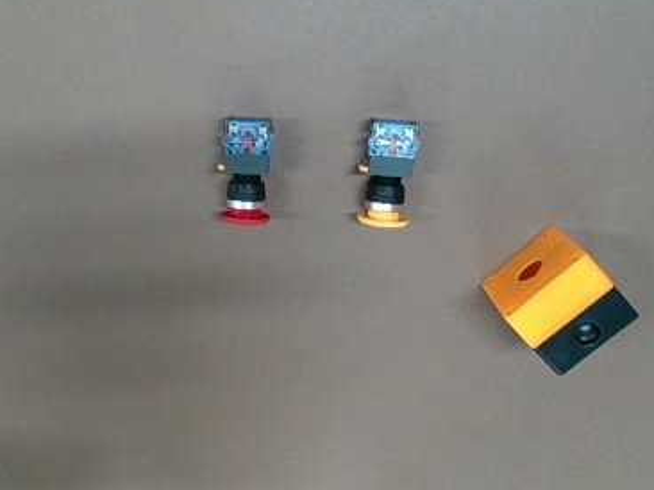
Pixel (45, 263) appears at a camera distance of 55 cm.
The camera's distance to pixel (67, 469) comes out to 61 cm.
Pixel (651, 451) sits 62 cm from the camera.
By my estimate, pixel (531, 76) is 52 cm from the camera.
